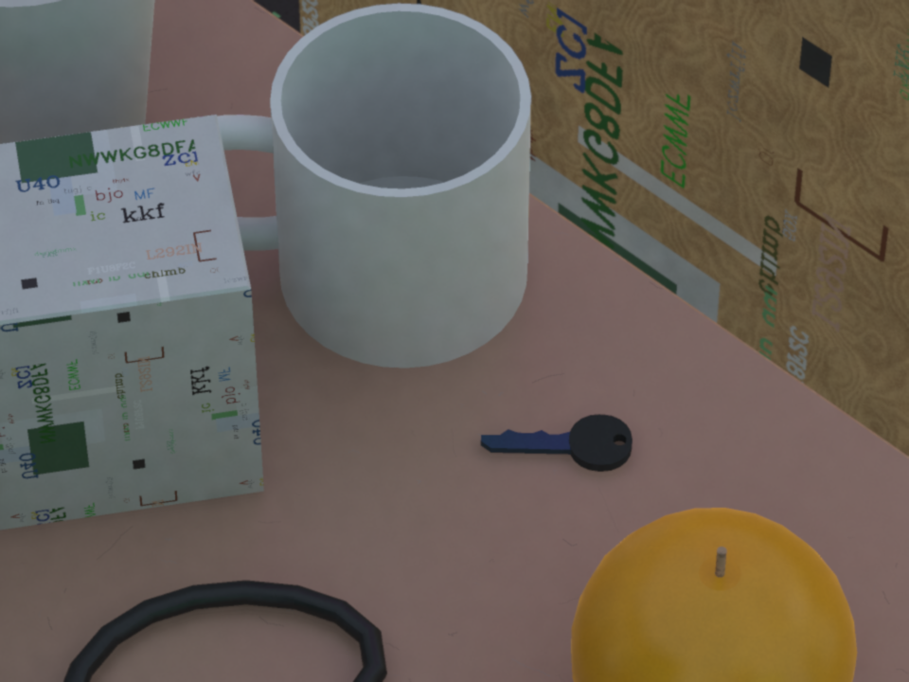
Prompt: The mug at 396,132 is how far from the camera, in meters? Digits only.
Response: 1.196

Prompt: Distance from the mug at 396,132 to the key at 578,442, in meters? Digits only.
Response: 0.115

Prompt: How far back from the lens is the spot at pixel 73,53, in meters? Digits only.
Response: 1.138

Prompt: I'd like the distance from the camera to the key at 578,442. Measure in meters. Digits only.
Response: 1.149

